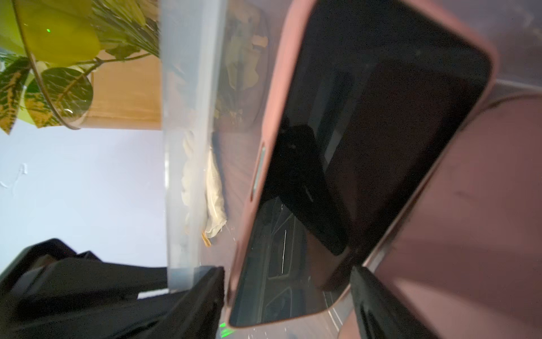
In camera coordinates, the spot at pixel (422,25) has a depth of 2 inches.
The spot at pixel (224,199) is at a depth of 13 inches.
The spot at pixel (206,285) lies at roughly 3 inches from the camera.
